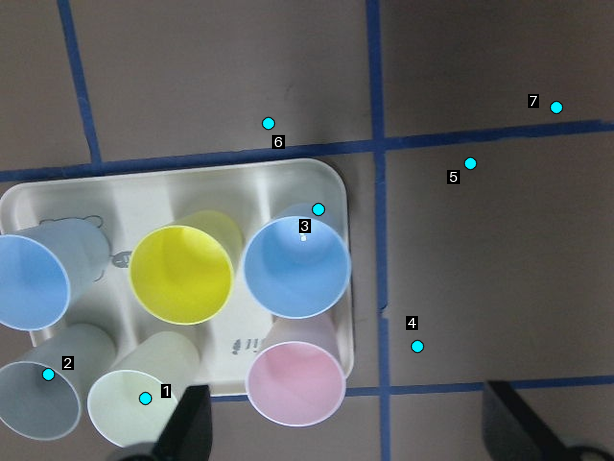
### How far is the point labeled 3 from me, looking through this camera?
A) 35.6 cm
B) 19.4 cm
A

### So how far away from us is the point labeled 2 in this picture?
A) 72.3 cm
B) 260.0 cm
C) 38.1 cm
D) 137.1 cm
C

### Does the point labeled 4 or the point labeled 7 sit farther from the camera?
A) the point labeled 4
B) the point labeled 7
A

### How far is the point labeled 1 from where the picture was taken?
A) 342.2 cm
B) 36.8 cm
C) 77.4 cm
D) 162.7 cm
B

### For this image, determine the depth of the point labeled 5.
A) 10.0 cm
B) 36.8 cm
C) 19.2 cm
B

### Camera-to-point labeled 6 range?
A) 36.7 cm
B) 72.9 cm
A

